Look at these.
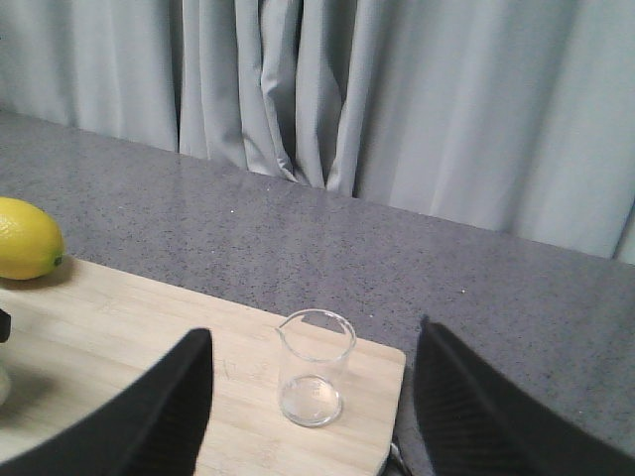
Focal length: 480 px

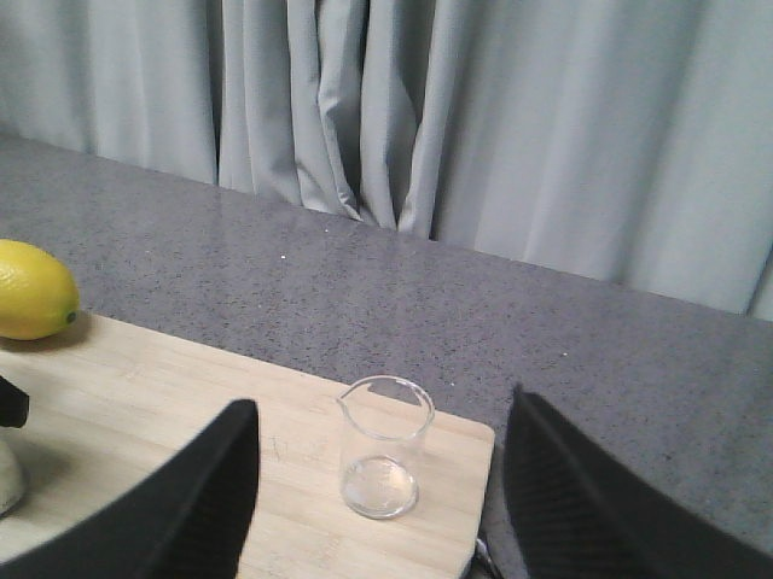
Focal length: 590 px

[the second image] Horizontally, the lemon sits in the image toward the left.
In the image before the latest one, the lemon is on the left.
